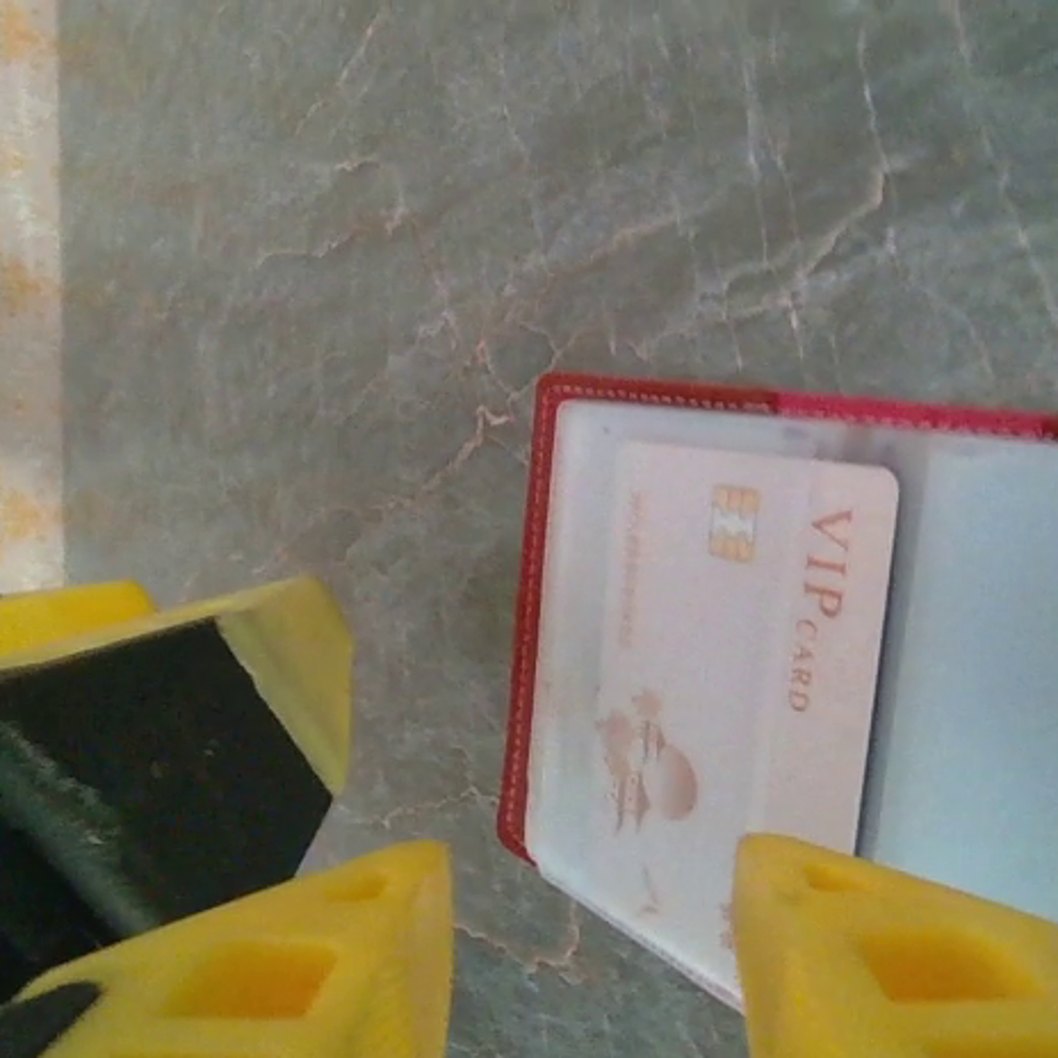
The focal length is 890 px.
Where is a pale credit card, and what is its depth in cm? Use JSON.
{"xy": [751, 559], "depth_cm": 15.1}
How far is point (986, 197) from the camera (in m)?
0.119
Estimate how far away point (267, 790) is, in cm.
13.5
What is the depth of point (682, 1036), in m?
0.169
